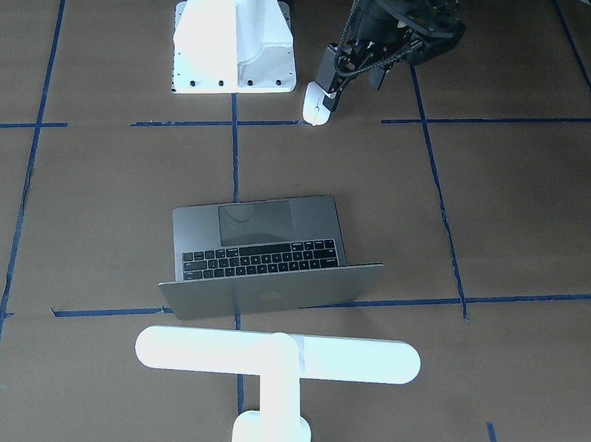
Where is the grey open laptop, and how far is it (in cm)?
(213, 267), 85.2 cm
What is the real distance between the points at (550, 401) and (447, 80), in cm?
69.2
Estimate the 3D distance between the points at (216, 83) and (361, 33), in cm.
49.4
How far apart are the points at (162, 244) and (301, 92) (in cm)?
44.7
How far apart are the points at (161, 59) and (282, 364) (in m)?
0.842
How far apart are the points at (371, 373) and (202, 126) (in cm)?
69.0
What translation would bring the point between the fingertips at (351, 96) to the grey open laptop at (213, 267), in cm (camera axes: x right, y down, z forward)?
-22.0, 25.6, 14.7
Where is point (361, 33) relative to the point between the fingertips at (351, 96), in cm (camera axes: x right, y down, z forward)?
-0.7, -4.1, -11.7
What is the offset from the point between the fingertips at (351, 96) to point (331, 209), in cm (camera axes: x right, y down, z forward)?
-0.3, 14.7, 21.2
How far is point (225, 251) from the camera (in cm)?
87.3
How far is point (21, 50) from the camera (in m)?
1.059
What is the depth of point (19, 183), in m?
0.919
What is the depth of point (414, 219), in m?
0.922
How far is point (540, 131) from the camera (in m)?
1.021
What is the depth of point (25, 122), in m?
0.973
